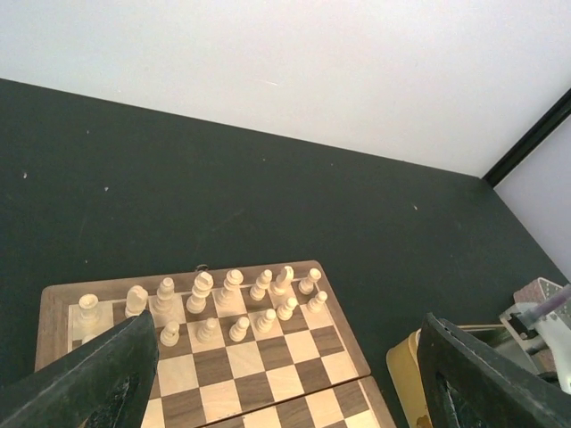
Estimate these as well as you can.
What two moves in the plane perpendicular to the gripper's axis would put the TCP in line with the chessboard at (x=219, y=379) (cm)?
Left by 6.1 centimetres and down by 18.6 centimetres
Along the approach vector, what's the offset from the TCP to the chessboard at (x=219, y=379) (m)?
0.138 metres
